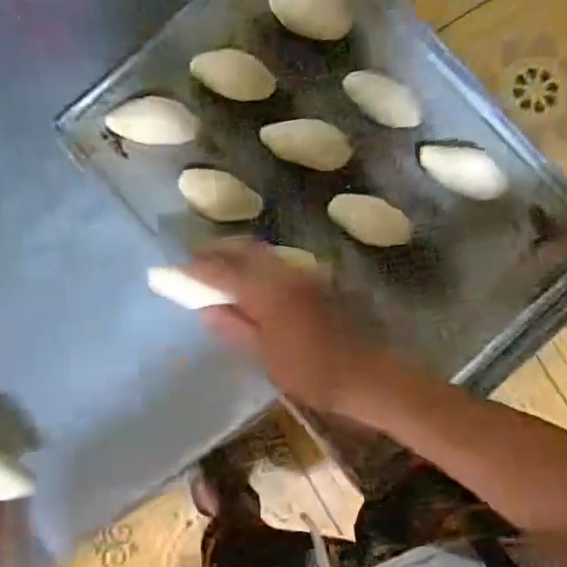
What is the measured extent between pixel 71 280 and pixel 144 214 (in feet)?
0.748

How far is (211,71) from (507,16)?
1.217m

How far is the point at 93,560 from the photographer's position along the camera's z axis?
133.7 cm

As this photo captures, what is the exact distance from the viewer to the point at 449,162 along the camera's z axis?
1.792 feet

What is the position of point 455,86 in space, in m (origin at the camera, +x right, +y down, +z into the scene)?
(0.169, -0.194, 0.559)

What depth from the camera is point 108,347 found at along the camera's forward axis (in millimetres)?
781

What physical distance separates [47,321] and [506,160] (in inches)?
21.96

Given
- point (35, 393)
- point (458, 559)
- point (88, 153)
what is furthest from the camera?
point (35, 393)

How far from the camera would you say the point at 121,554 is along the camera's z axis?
1.355 m

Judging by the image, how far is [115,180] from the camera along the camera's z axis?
0.552 m

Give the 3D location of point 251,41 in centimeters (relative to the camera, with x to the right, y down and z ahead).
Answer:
(-3.1, -23.7, 55.2)

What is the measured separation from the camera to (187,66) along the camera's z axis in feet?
1.788

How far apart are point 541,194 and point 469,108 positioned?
10.7 centimetres

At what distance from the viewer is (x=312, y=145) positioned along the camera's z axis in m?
0.540

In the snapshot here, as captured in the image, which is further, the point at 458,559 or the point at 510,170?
the point at 510,170

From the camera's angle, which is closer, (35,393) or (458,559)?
(458,559)

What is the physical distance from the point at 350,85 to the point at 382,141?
6.1 cm

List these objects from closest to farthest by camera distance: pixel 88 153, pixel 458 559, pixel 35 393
pixel 458 559 < pixel 88 153 < pixel 35 393

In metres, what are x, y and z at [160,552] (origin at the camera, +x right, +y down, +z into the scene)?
(-0.277, 0.602, 1.363)

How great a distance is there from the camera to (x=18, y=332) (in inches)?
27.48

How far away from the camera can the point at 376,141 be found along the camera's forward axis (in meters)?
0.548

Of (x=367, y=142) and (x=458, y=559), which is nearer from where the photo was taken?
(x=458, y=559)

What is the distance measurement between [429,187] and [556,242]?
12.8cm
